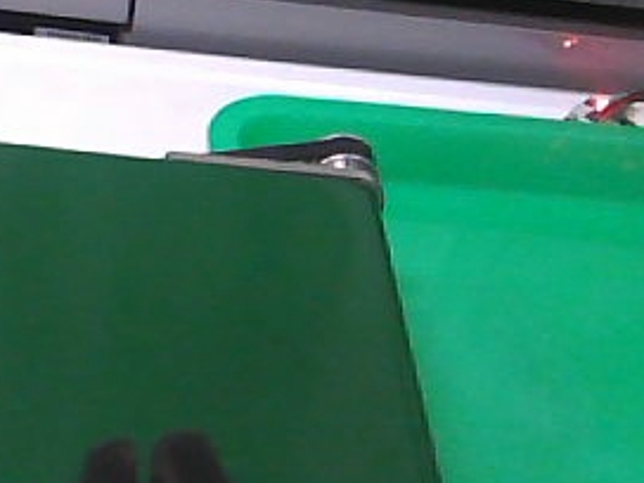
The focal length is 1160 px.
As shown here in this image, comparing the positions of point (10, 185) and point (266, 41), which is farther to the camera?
point (266, 41)

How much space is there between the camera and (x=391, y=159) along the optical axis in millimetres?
534

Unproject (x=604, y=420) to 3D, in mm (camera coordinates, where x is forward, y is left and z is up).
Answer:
(455, -103, -66)

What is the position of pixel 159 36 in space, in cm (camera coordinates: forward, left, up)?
(59.3, 8.3, 10.6)

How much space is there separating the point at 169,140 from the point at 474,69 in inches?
7.20

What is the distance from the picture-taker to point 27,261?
0.353 meters

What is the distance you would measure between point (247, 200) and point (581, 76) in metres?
0.299

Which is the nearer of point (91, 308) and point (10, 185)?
point (91, 308)

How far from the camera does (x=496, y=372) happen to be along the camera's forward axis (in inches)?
18.19

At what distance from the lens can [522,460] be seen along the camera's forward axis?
43.0 cm

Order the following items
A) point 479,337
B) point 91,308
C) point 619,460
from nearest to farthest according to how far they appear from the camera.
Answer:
1. point 91,308
2. point 619,460
3. point 479,337

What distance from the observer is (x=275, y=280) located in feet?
1.221

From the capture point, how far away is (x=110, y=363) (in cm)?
33.0

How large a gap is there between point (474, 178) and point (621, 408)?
13.0 centimetres

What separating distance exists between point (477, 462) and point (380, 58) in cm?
26.2

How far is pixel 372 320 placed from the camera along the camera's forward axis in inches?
14.44

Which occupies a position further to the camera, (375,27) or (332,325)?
(375,27)

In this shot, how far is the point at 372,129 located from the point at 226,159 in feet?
0.413

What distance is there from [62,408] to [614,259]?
0.975ft

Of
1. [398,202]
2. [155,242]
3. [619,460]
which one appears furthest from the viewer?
[398,202]

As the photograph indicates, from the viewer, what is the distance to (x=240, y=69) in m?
0.592

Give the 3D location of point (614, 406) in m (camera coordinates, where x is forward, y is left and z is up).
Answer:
(0.462, -0.108, -0.061)

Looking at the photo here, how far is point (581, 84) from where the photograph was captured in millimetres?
644
